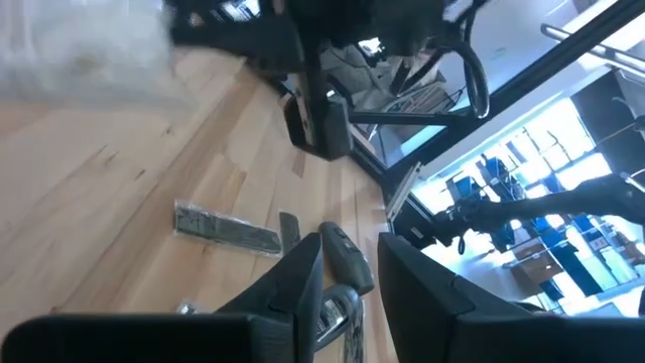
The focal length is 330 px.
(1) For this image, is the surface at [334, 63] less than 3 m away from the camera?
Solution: Yes
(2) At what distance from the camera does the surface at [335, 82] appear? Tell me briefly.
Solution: Around 2.27 m.
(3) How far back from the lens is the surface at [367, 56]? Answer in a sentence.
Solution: It's about 2.17 m away.
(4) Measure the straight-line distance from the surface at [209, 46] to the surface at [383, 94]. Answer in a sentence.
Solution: My estimate is 2.18 m.
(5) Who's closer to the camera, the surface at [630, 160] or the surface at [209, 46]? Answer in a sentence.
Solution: The closer one is the surface at [209, 46].
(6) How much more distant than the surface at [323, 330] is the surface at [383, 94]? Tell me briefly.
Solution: Close to 1.91 m.
